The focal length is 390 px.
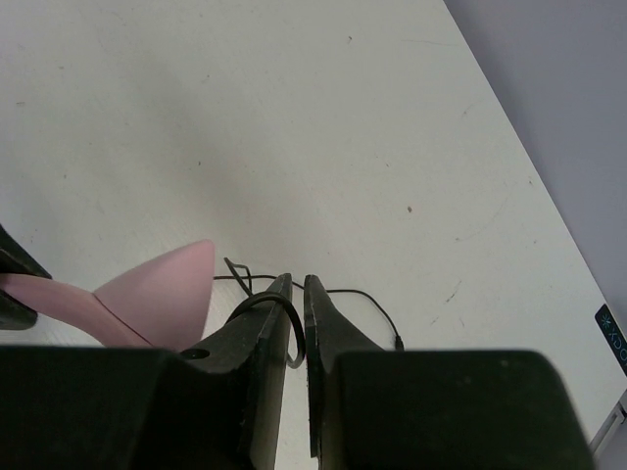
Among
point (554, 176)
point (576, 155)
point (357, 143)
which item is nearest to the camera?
point (357, 143)

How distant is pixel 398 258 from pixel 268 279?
147mm

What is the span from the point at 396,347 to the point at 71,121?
347mm

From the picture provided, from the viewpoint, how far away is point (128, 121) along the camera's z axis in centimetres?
33.6

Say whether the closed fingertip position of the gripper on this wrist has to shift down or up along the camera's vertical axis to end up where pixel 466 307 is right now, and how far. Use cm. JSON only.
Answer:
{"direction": "down", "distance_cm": 6.1}

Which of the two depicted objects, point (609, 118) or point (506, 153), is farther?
point (506, 153)

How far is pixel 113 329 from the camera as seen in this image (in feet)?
0.45

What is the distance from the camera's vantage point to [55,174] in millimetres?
309

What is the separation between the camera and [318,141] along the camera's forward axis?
0.40 meters

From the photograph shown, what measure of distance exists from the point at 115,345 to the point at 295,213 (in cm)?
25.7

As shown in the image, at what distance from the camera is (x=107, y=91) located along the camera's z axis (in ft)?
1.09

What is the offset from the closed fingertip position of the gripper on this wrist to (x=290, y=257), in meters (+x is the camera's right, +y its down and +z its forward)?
(-0.016, -0.001, 0.224)

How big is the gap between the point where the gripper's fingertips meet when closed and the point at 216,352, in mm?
73

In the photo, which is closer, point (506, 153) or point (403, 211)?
point (403, 211)

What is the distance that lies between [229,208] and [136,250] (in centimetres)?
8.8

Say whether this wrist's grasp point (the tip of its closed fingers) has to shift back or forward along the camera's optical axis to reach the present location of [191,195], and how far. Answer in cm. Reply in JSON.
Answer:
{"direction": "forward", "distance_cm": 19.8}

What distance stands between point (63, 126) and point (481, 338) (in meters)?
0.47

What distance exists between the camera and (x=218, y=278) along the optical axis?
34.4cm

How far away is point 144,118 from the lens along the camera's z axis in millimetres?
341

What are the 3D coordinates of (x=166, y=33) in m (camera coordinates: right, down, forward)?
(-0.140, -0.196, 0.359)

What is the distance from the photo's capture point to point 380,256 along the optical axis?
411 millimetres

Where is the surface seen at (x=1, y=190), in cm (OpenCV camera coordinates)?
(-24.3, -3.9, 29.4)

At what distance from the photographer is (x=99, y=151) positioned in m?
0.32

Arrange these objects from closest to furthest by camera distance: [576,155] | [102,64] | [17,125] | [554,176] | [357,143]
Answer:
[17,125]
[102,64]
[357,143]
[576,155]
[554,176]

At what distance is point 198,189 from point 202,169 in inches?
0.76

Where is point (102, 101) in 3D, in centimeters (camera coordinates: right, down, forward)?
(-18.4, -12.1, 33.0)
